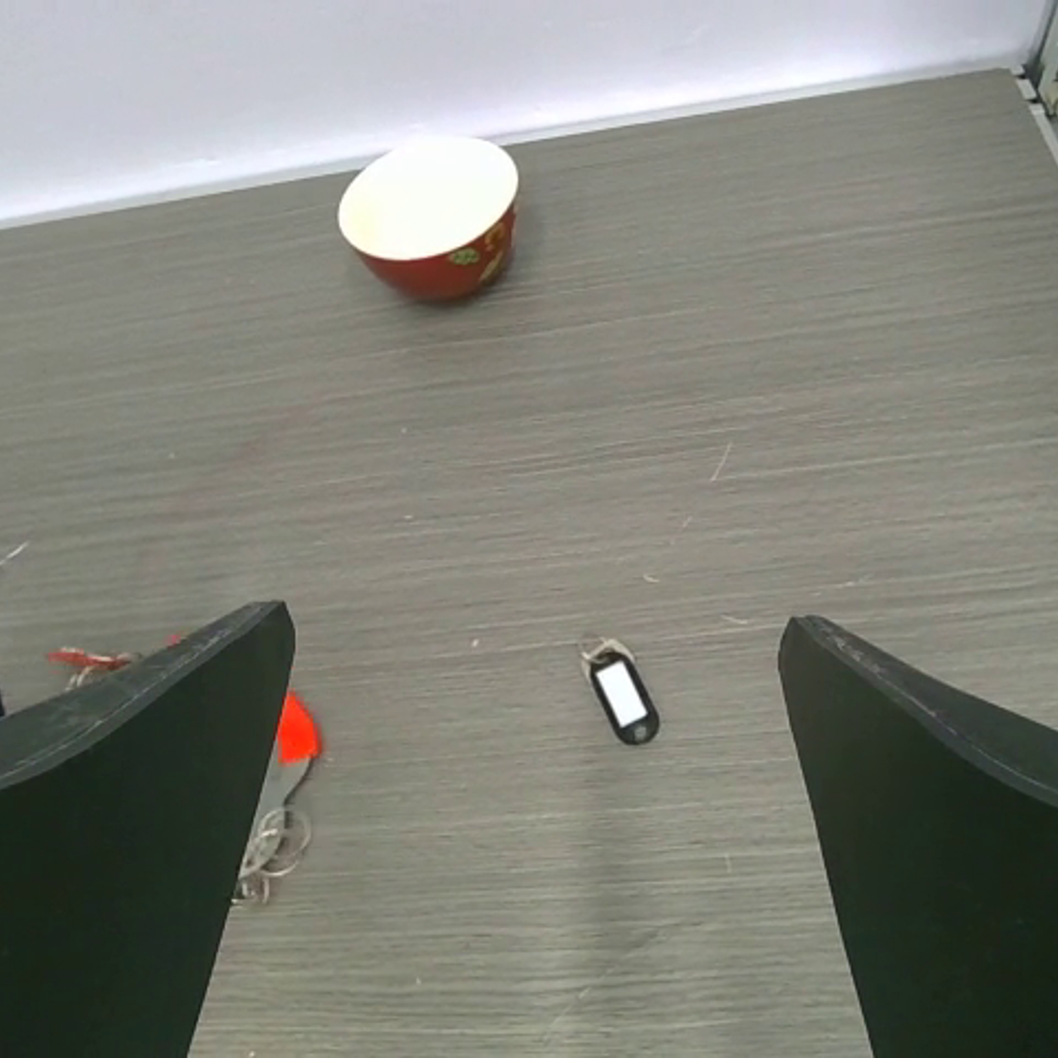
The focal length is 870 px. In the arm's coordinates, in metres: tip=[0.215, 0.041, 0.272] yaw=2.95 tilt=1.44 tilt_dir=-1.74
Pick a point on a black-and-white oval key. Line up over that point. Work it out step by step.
Black-and-white oval key: at (624, 697)
Going straight down, the gripper lands at: (656, 890)
Gap right in the image ≈ -0.009 m
Gap up in the image ≈ 0.086 m
Image right, in the arm's axes = (cos(yaw), sin(yaw)) = (cos(2.95), sin(2.95)) = (-0.982, 0.190)
Image up, in the arm's axes = (-sin(yaw), cos(yaw)) = (-0.190, -0.982)
Move = gap right · image right + gap up · image up = -0.009 · (-0.982, 0.190) + 0.086 · (-0.190, -0.982) = (-0.008, -0.086) m
Target = tip + move = (0.215, 0.041) + (-0.008, -0.086) = (0.207, -0.045) m
Length of the move = √((-0.008)² + (-0.086)²) = 0.086 m
Lined up to begin with (within 0.02 m)? 0.086 ≥ 0.02, so no
